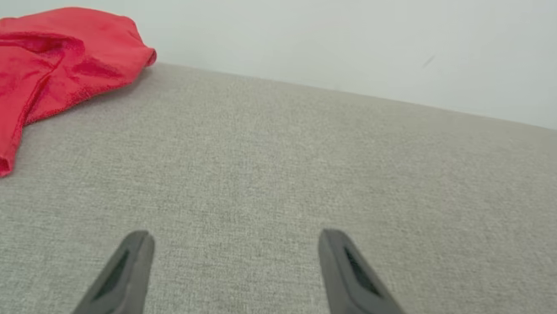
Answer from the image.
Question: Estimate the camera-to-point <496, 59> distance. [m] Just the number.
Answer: 0.671

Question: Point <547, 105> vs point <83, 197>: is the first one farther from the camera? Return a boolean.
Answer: true

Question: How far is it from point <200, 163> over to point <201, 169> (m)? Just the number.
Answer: 0.007

